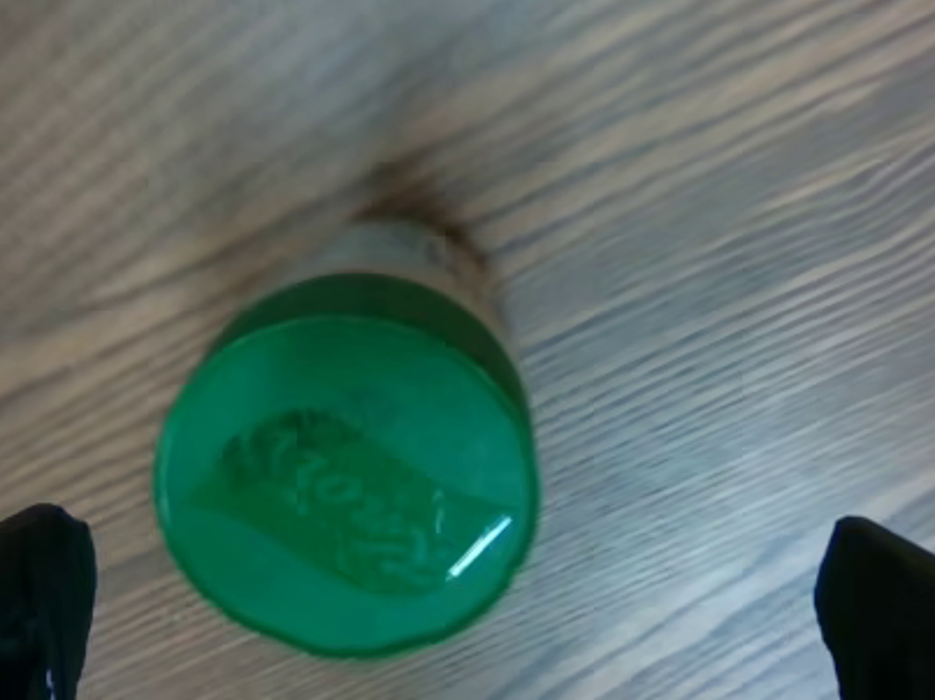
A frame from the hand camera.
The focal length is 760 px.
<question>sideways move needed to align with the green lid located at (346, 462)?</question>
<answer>0.015 meters to the left, roughly.</answer>
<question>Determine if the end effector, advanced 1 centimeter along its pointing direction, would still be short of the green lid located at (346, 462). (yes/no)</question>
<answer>yes</answer>
